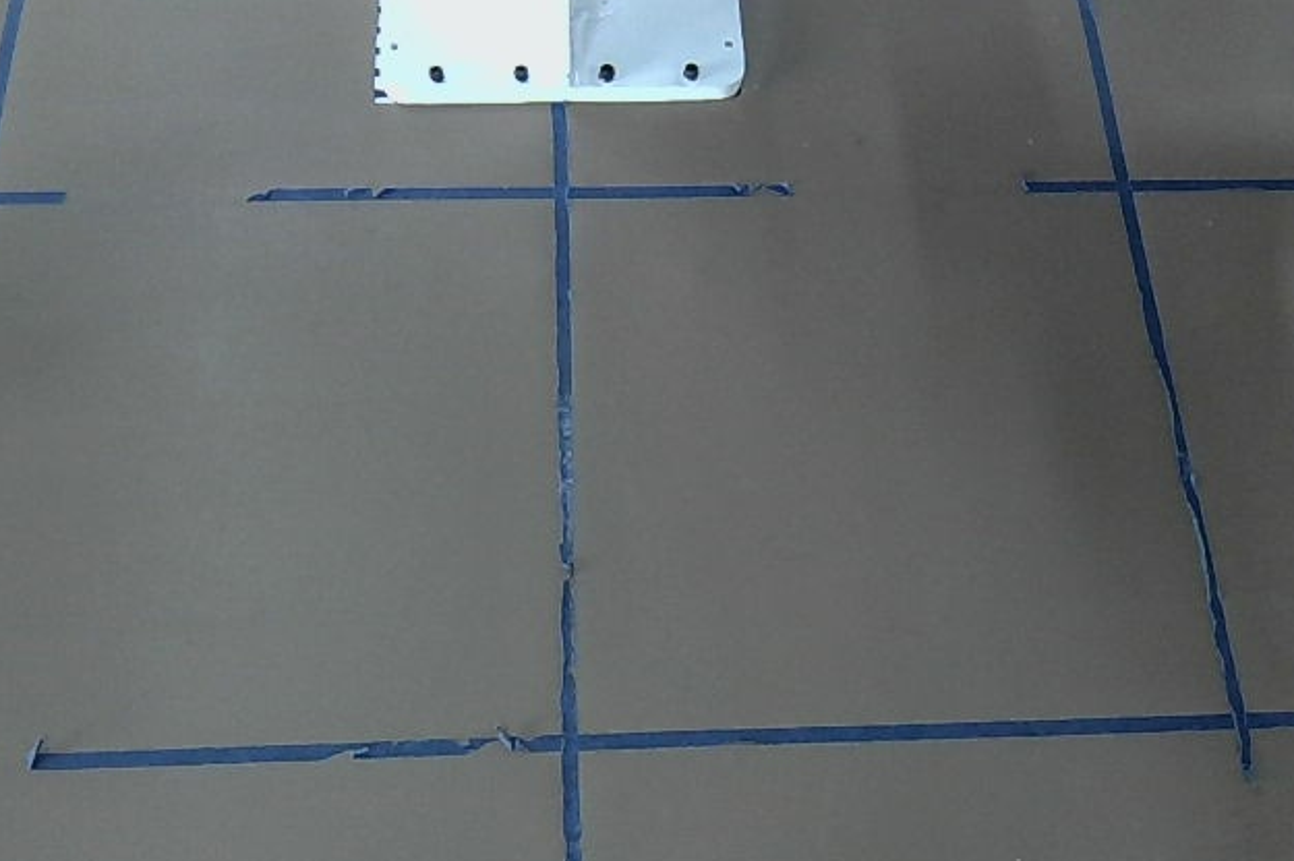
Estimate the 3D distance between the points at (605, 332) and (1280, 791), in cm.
50.7
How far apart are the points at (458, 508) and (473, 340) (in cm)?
12.5
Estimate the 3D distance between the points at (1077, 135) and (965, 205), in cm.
10.9
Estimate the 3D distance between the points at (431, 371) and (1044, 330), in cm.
41.3
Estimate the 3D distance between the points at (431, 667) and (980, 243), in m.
0.480
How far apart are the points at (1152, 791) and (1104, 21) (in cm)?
59.9
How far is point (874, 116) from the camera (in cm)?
103.8
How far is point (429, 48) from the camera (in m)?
1.026
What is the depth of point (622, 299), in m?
0.961
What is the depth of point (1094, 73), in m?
1.061
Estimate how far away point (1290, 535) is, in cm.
91.6
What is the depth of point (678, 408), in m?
0.925
